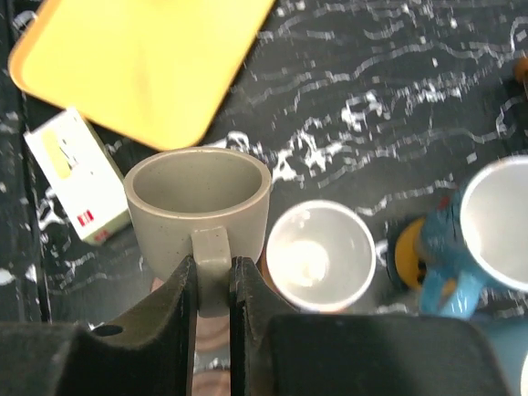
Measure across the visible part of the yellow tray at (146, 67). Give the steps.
Actual span ≈ 22.8 cm
Edge pixels: (11, 75), (234, 75)
Span in the image = 234 - 11 = 223 px
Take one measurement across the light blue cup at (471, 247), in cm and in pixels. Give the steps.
Actual span ≈ 8.3 cm
Edge pixels: (471, 179), (471, 315)
Span in the image = 315 - 179 = 136 px
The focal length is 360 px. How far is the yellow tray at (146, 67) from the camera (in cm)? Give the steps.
Distance = focal length · actual span / span in the image = 360 · 22.8 / 223 = 36.8 cm
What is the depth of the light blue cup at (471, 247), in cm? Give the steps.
Distance = focal length · actual span / span in the image = 360 · 8.3 / 136 = 22.0 cm
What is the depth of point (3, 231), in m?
0.345
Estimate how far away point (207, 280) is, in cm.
13.3
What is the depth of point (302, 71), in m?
0.356
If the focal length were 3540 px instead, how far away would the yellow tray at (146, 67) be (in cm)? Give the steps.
Distance = focal length · actual span / span in the image = 3540 · 22.8 / 223 = 361.9 cm
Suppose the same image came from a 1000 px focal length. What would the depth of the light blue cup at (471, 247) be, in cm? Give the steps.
Distance = focal length · actual span / span in the image = 1000 · 8.3 / 136 = 61.0 cm
